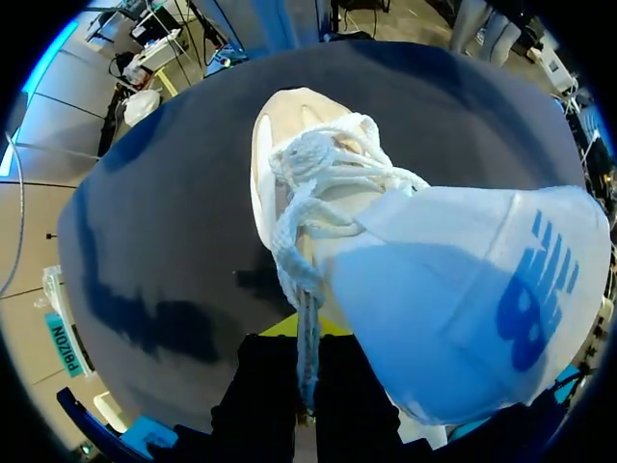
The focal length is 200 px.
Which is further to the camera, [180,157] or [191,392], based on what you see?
[191,392]

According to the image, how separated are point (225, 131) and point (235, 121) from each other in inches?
0.63

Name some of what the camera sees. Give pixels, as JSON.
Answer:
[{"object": "laces", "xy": [323, 173]}]

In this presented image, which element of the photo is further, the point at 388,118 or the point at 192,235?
the point at 192,235

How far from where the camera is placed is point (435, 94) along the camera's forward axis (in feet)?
0.514

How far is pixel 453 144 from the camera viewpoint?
0.159 metres

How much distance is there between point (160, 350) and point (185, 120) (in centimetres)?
32.8

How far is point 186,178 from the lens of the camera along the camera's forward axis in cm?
19.3

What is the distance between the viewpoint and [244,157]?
18.4 centimetres

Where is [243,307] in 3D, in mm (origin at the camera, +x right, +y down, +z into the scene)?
(-64, 72, 192)

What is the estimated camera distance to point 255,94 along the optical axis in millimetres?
180

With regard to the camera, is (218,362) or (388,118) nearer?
(388,118)

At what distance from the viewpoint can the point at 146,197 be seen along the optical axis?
0.664 ft

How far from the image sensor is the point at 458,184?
161 millimetres

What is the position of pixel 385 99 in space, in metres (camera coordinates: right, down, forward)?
(0.081, -0.141, 0.165)

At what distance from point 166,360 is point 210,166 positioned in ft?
0.951

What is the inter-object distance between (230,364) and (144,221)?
0.695ft

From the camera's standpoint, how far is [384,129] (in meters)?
0.168
